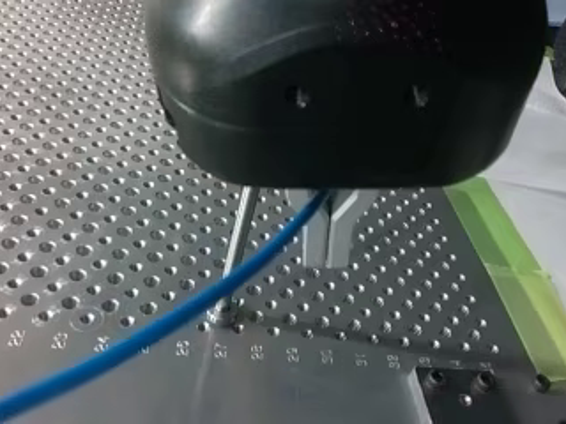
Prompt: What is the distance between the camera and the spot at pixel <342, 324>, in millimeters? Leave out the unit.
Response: 318

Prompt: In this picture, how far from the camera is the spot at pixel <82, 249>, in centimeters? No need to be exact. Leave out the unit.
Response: 32

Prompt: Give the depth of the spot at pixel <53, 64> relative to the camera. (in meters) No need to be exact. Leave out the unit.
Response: 0.47

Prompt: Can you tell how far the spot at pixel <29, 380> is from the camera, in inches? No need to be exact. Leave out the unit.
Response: 10

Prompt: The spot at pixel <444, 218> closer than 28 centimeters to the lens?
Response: no

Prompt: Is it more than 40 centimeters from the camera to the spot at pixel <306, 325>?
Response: no

